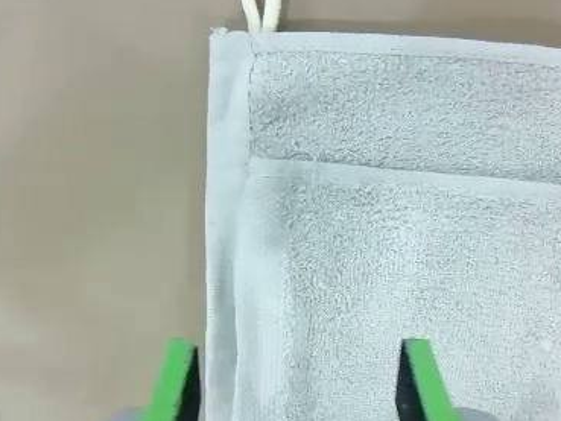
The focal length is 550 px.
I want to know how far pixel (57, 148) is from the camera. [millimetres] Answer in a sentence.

In camera coordinates, pixel (57, 148) has a depth of 241 millimetres.

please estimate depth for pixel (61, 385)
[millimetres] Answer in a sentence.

The distance from the camera to pixel (61, 385) is 269 millimetres.

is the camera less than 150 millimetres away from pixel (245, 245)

No

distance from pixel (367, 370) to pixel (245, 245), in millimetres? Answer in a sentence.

Measured point to point, pixel (367, 370) and pixel (245, 245) are 73 millimetres apart.

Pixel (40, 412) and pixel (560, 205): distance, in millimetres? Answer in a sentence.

Measured in 3D, the distance from pixel (40, 412) to pixel (560, 205) is 283 millimetres.

